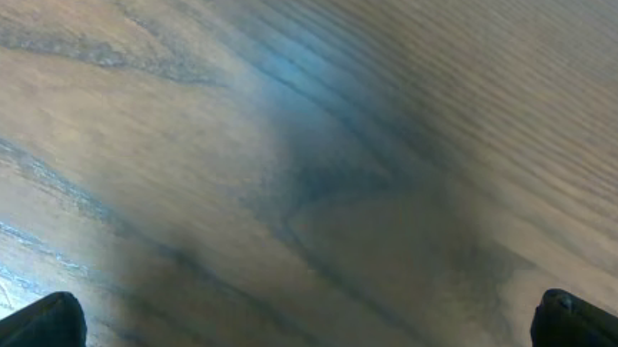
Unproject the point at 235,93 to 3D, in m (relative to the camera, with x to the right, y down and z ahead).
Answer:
(-0.028, -0.031, 0.178)

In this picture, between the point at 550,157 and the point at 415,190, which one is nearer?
the point at 415,190

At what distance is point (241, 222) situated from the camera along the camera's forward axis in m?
0.17

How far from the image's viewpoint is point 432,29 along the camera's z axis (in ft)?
0.71

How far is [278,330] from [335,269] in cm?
3.1

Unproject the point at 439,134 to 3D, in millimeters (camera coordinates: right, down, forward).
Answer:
(58, -17, 207)

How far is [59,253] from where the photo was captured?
147 mm

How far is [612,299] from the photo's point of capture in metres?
0.22

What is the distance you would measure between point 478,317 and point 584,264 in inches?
2.62

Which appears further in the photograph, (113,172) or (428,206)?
(428,206)

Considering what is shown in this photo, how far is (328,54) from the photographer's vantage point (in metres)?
0.20

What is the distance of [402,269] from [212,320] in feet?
0.25

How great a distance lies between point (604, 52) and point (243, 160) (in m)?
0.21

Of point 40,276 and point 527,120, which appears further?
point 527,120

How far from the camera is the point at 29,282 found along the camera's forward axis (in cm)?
14.3

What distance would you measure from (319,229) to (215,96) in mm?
64

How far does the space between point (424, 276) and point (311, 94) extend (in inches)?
3.43

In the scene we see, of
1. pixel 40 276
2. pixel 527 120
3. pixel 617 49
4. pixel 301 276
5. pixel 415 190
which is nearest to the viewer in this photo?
pixel 40 276

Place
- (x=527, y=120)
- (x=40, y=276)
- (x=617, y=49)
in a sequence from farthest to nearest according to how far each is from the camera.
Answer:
(x=617, y=49), (x=527, y=120), (x=40, y=276)

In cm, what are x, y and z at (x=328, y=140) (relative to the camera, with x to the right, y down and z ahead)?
(0.8, -1.3, 18.8)

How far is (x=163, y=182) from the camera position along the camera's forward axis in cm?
16.3

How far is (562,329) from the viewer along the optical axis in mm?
84

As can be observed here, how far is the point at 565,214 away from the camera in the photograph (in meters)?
0.22
